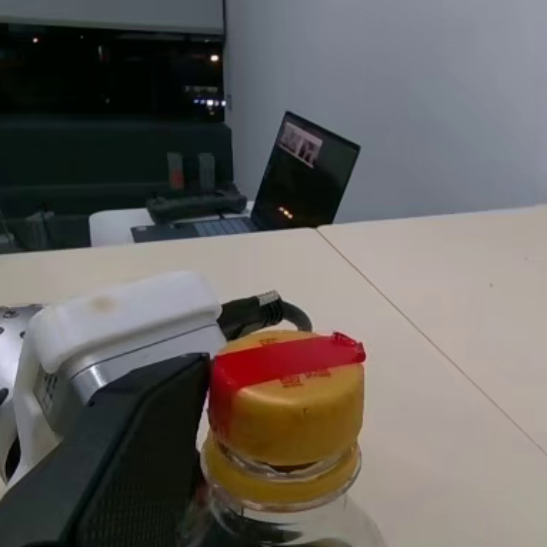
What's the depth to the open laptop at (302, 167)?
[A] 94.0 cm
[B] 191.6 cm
A
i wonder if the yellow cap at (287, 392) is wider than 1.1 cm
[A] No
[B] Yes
B
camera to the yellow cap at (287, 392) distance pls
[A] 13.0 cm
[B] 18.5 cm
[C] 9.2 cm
C
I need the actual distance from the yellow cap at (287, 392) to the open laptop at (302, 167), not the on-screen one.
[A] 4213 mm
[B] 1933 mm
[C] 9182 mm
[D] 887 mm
D
